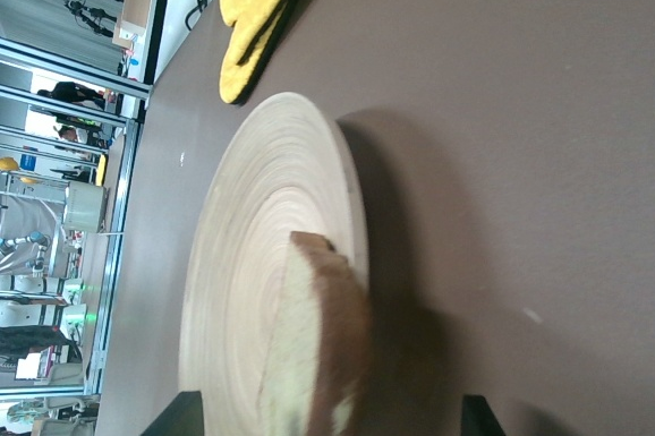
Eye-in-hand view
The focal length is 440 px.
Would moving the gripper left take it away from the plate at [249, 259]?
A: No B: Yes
A: No
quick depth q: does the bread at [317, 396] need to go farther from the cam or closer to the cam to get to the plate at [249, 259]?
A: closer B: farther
B: farther
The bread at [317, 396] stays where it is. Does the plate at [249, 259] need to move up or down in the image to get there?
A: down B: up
A: down
